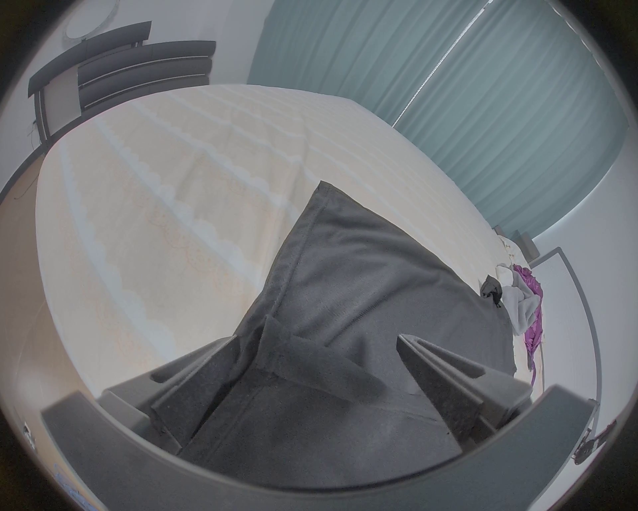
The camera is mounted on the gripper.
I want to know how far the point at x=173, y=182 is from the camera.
approximately 0.127 m
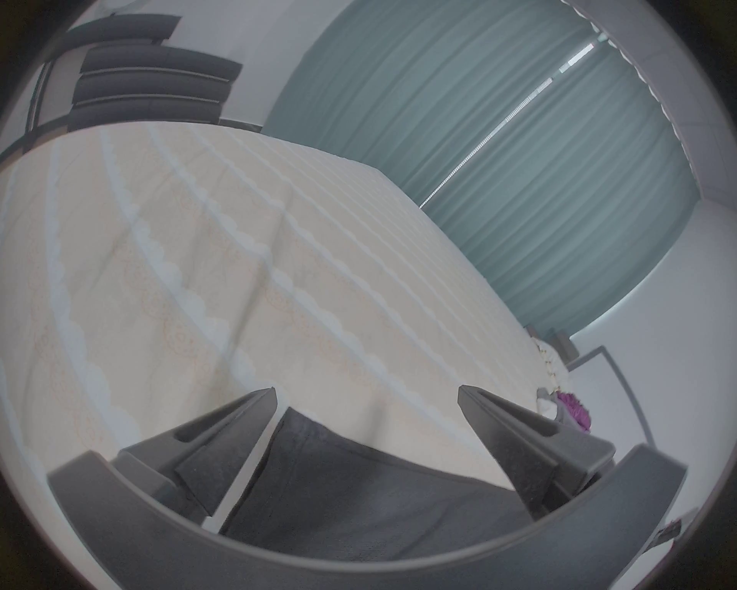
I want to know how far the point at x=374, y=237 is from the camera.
approximately 0.343 m
